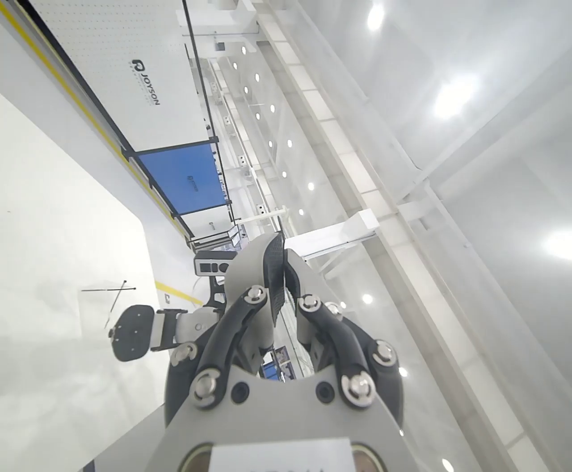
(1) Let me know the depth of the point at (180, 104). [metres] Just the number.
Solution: 1.66
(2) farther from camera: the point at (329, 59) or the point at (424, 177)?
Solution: point at (329, 59)
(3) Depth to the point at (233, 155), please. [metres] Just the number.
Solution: 5.10
